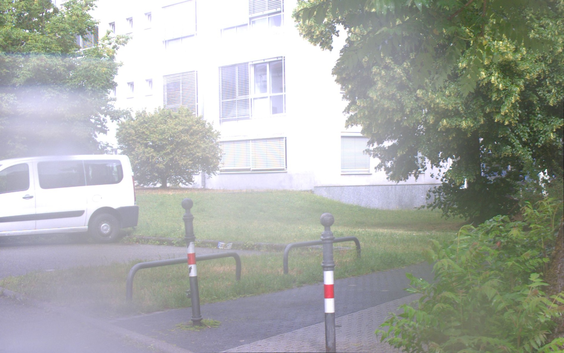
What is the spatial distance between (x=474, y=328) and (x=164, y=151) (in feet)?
104

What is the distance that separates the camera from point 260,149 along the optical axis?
40.3 m

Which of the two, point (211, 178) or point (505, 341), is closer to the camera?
point (505, 341)

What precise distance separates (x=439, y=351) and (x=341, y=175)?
32.2 m

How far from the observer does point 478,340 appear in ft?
18.2

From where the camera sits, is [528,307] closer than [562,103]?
Yes

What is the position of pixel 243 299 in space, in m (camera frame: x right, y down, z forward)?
(-0.39, 1.35, 10.80)

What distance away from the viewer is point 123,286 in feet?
37.5

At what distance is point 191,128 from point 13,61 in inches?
372

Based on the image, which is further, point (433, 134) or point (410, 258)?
point (433, 134)

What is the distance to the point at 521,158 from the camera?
23955mm

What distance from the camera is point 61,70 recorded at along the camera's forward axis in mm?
31241

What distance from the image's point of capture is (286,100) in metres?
41.1

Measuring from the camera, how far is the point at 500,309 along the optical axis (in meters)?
5.28

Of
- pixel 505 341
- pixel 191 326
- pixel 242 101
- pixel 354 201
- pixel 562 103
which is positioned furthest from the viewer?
pixel 242 101

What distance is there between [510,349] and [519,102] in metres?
14.5

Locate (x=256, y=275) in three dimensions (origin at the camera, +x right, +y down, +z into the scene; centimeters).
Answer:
(-30, 127, 1258)

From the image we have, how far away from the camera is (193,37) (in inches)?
1738

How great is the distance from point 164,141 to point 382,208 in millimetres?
8413

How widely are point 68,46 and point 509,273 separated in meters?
24.7

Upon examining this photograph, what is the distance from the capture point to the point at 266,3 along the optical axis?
40.2 metres

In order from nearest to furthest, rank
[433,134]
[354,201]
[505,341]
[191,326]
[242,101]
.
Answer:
[505,341] → [191,326] → [433,134] → [354,201] → [242,101]

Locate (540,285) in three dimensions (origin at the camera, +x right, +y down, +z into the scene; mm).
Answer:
(1539, 658, 5949)
